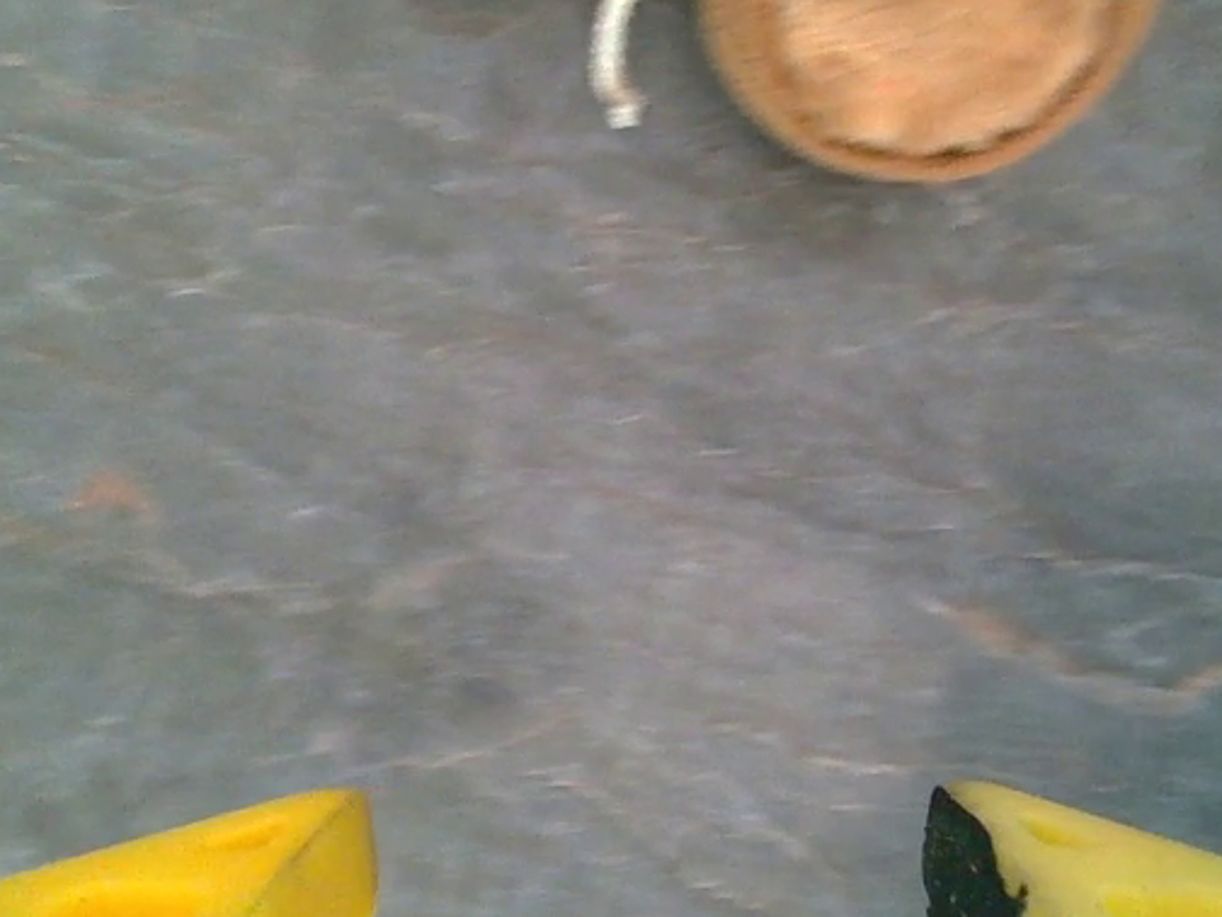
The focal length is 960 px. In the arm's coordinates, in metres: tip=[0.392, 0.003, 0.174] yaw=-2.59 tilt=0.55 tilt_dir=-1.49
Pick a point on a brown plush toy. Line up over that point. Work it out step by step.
Brown plush toy: at (903, 40)
Spot straight below the gripper: (487, 642)
Gap right in the picture ~ 0.087 m
Gap up in the picture ~ 0.136 m
Picture right, in the arm's axes = (cos(yaw), sin(yaw)) = (cos(-2.59), sin(-2.59)) = (-0.852, -0.524)
Picture up, in the arm's axes = (-sin(yaw), cos(yaw)) = (0.524, -0.852)
Move = gap right * picture right + gap up * picture up = 0.087 * (-0.852, -0.524) + 0.136 * (0.524, -0.852) = (-0.003, -0.161) m
Target = tip + move = (0.392, 0.003) + (-0.003, -0.161) = (0.389, -0.158) m
Distance to move = sqrt((-0.003)**2 + (-0.161)**2) = 0.161 m
Lined up already (within 0.02 m)? 0.161 >= 0.02, so no
